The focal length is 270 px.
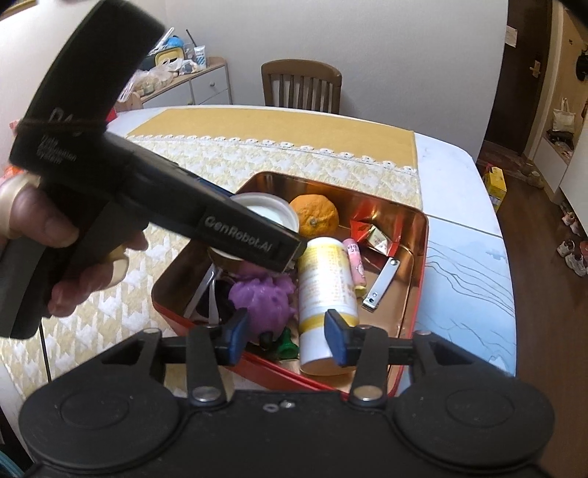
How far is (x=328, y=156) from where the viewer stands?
0.420m

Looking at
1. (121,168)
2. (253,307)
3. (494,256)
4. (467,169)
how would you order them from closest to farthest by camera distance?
(121,168), (253,307), (494,256), (467,169)

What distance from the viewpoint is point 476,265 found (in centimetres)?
26.7

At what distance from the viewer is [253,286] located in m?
0.199

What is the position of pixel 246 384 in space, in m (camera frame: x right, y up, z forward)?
(-0.033, -0.106, 0.197)

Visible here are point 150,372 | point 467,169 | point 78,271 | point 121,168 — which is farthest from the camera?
point 467,169

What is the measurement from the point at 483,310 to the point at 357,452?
270mm

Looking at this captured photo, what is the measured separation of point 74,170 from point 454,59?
50.62 inches

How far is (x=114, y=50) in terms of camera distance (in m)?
0.062

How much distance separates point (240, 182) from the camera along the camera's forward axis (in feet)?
1.255

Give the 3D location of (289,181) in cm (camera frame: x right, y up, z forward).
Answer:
(0.1, 7.3, 28.1)

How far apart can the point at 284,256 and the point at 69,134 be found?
11.5cm

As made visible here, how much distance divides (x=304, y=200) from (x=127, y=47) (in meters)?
0.204

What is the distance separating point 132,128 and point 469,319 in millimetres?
841

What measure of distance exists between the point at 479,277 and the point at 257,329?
0.250 meters

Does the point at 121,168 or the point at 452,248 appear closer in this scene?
the point at 121,168

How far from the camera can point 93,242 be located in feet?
0.364

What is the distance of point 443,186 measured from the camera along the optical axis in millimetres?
369

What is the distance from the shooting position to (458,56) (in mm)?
750

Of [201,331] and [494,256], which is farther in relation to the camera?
[494,256]

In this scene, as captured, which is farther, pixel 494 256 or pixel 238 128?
pixel 238 128

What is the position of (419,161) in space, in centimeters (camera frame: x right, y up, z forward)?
(22.4, 15.4, 41.6)

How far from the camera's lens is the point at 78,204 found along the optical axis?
0.095m
